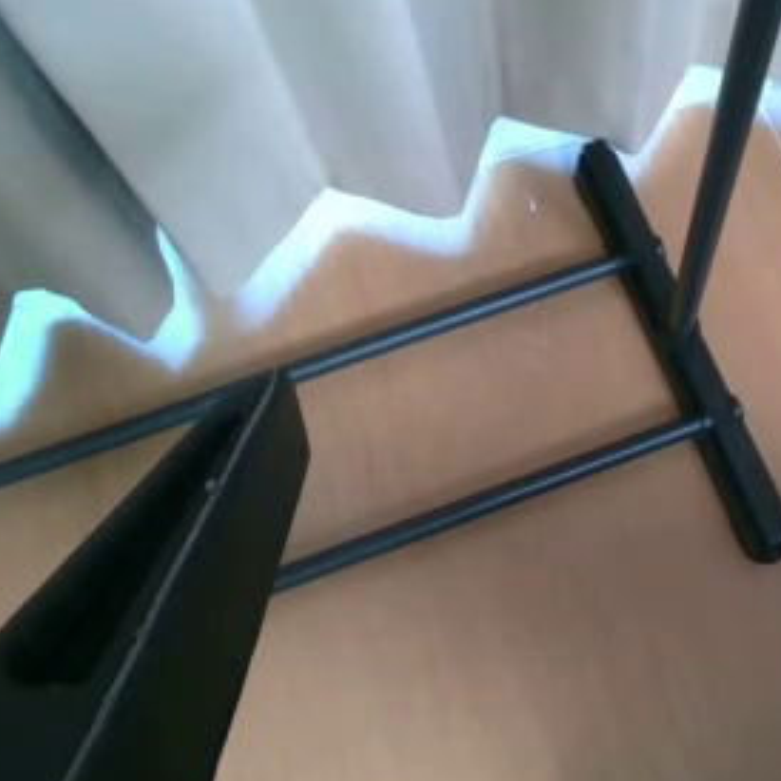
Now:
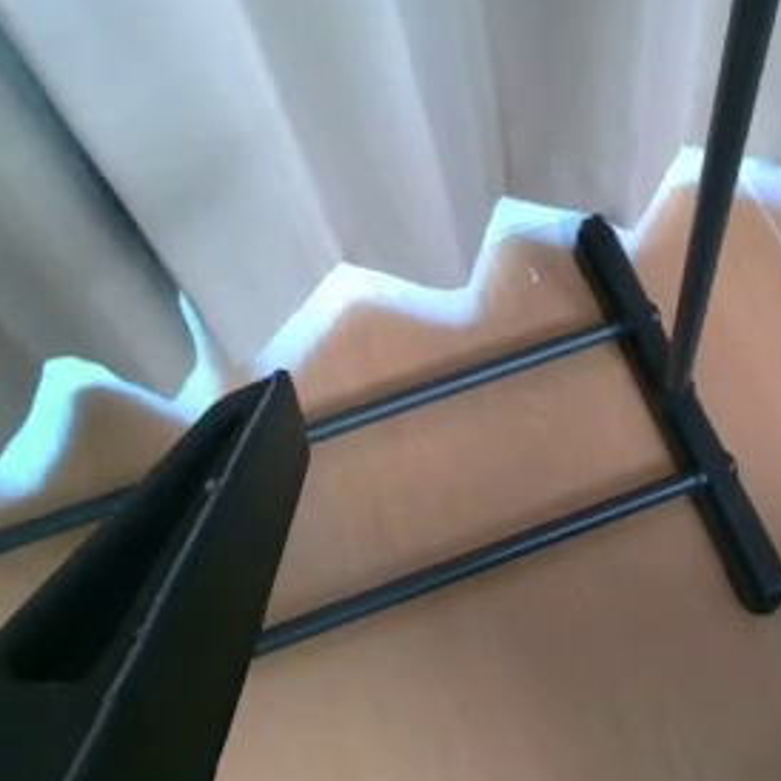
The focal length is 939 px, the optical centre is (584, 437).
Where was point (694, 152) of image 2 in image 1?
[706, 73]
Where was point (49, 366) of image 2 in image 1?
[19, 298]
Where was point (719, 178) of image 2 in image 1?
[736, 109]
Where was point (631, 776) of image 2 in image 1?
[629, 728]
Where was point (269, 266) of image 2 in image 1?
[250, 194]
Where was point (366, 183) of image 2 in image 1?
[352, 106]
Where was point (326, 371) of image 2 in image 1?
[314, 303]
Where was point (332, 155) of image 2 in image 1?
[314, 74]
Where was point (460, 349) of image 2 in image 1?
[454, 282]
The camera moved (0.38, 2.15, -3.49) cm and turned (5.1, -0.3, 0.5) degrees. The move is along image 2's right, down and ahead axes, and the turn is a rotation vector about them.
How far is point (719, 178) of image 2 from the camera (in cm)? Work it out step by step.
Match in image 1: (736, 109)
Lens distortion: small
Corrected for the turn = (736, 109) rotated by (-5.1, 0.3, -0.5) degrees = (735, 199)
Parallax in y = 199 − 178 = 21 px
Pixels from centre = 199 − 437 = -238 px
Depth = (focal length × move down − pixels from centre × move ahead) / parallax = (939 × 2.15 − (-238) × (-3.49)) / 21 = (2018.85 − 830.62) / 21 = 1188.23 / 21 = 56.6 cm
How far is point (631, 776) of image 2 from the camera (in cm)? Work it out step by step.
Match in image 1: (629, 728)
Lens distortion: small
Corrected for the turn = (629, 728) rotated by (-5.1, 0.3, -0.5) degrees = (638, 822)
Parallax in y = 822 − 776 = 46 px
Pixels from centre = 822 − 437 = 385 px
Depth = (focal length × move down − pixels from centre × move ahead) / parallax = (939 × 2.15 − 385 × (-3.49)) / 46 = (2018.85 − (-1343.65)) / 46 = 3362.5 / 46 = 73.1 cm
